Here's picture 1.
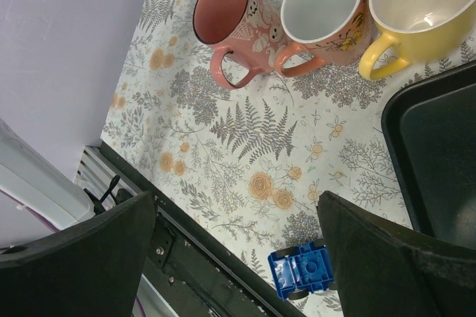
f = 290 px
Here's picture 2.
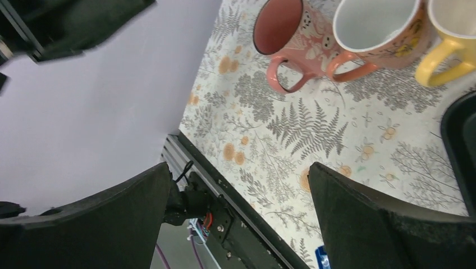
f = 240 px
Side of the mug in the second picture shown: right.
